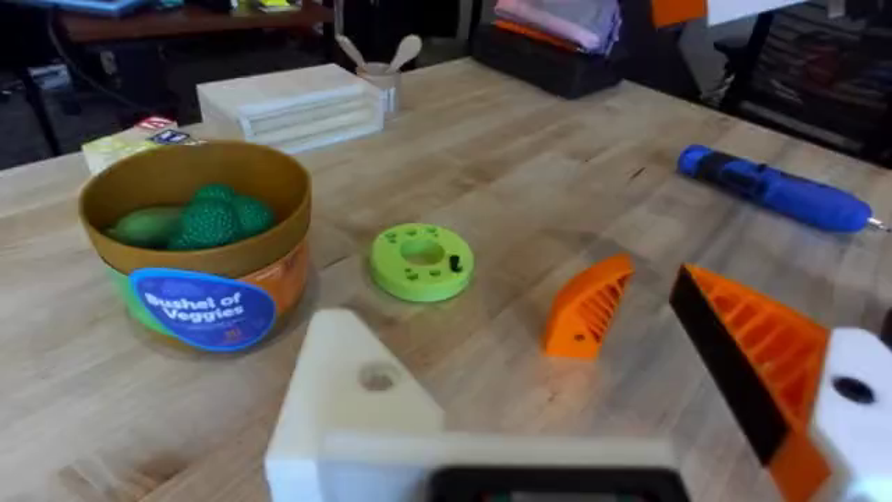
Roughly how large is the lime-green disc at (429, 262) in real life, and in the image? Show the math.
Actual span ≈ 8.5 cm
Edges: (371, 262), (473, 262)
Span in pixels = 473 - 371 = 102 px
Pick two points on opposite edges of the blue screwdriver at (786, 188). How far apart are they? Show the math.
Actual span ≈ 4.6 cm
Edges: (779, 213), (791, 174)
Span in pixels = sqrt((791 - 779)^2 + (213 - 174)^2) = 41 px
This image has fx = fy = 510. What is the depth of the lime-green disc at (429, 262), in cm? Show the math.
Depth = focal length * actual span / span in pixels = 510 * 8.5 / 102 = 42.5 cm
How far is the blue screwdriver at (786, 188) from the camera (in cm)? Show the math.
Depth = focal length * actual span / span in pixels = 510 * 4.6 / 41 = 57.2 cm
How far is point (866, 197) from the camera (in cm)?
65.9
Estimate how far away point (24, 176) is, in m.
0.50
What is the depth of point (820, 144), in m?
1.52
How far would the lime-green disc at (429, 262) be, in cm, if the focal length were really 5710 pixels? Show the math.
Depth = focal length * actual span / span in pixels = 5710 * 8.5 / 102 = 475.8 cm
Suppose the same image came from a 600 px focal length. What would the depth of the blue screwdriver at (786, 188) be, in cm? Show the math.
Depth = focal length * actual span / span in pixels = 600 * 4.6 / 41 = 67.3 cm
